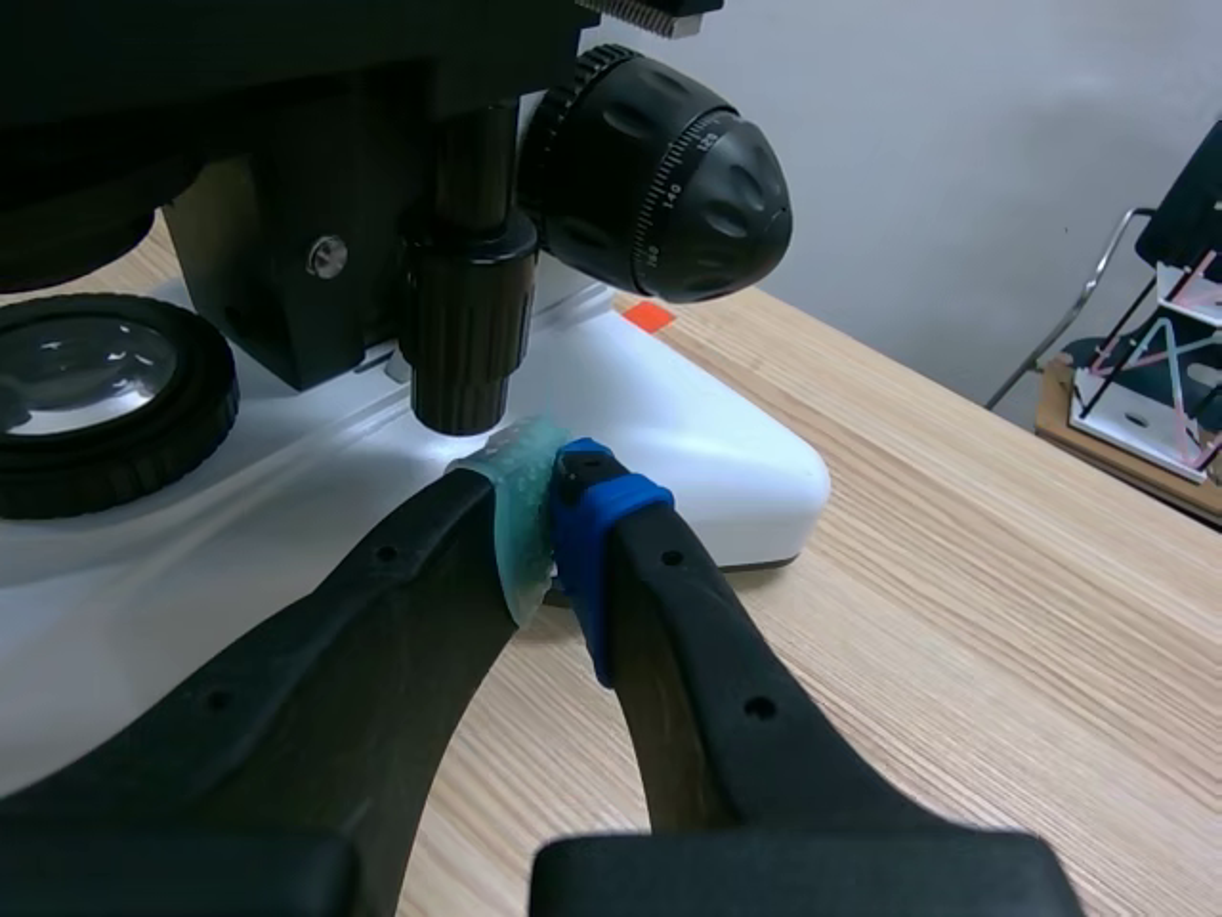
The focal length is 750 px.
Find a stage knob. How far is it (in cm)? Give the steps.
Pixel: (463, 325)
Endpoints: (410, 260), (533, 274)
Apparent size = sqrt((533 - 410)^2 + (274 - 260)^2) = 124 px
True size ≈ 2.4 cm
Distance from the camera = focal length * true size / apparent size = 750 * 2.4 / 124 = 14.5 cm
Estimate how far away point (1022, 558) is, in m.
0.298
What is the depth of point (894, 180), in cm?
110.7
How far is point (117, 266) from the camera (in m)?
0.328
